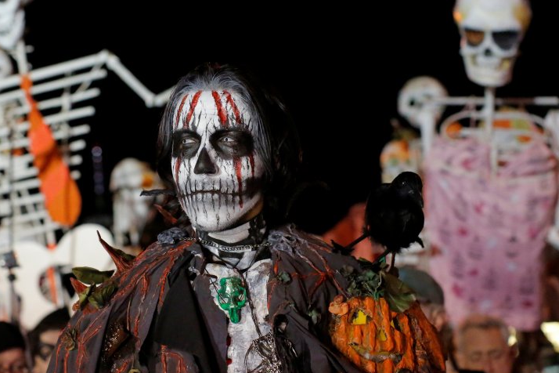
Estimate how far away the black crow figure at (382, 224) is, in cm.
299.0
